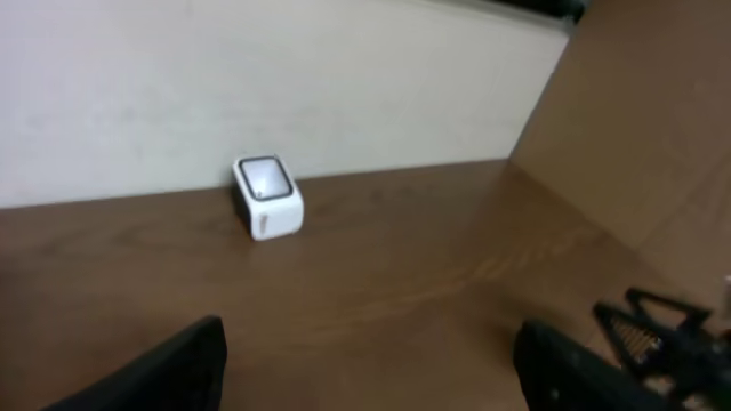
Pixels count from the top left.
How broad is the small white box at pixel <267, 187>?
8.8 cm

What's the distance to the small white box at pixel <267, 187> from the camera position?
58.0 cm

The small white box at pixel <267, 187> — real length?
13.3 cm

